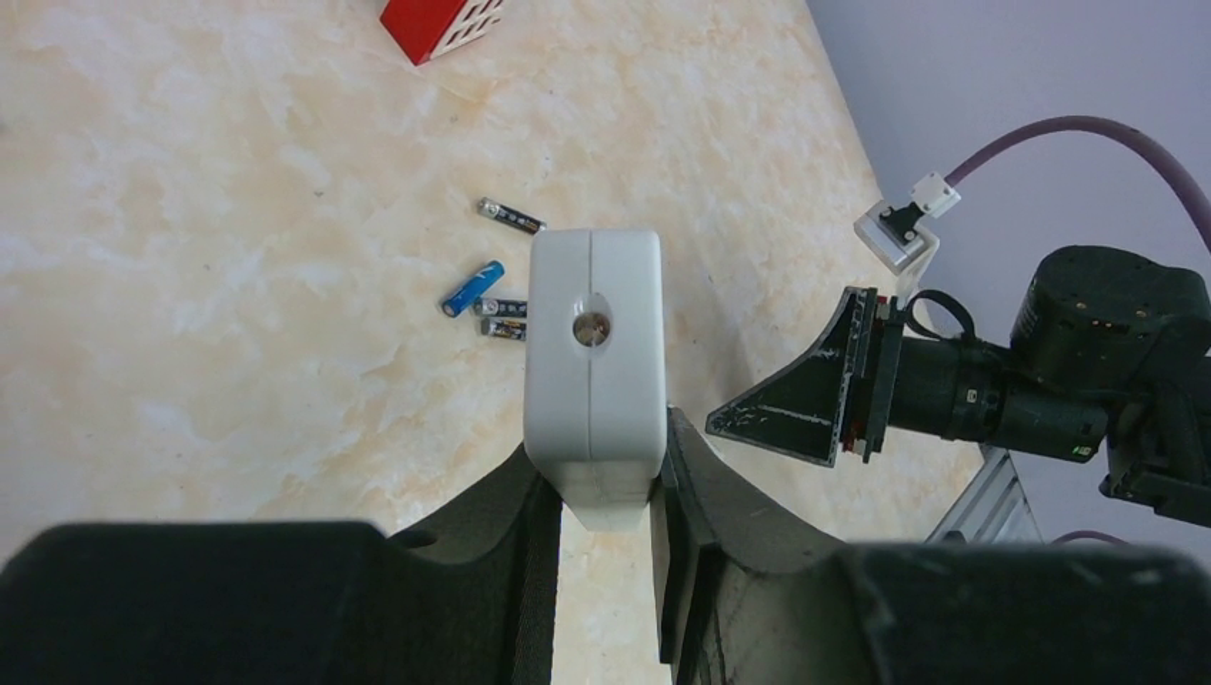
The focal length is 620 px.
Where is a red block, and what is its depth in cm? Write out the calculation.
Location: (417, 34)
Opposite edges: (389, 32), (486, 32)
Apparent span = 486 - 389 = 97 px
True span: about 5.9 cm
Distance = focal length * true span / apparent span = 620 * 5.9 / 97 = 37.7 cm
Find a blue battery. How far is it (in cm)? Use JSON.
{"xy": [481, 281], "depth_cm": 34.0}
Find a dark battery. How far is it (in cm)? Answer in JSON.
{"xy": [493, 210], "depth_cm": 36.1}
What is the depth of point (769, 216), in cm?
56.6
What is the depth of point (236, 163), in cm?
28.2
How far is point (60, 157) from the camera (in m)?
0.241
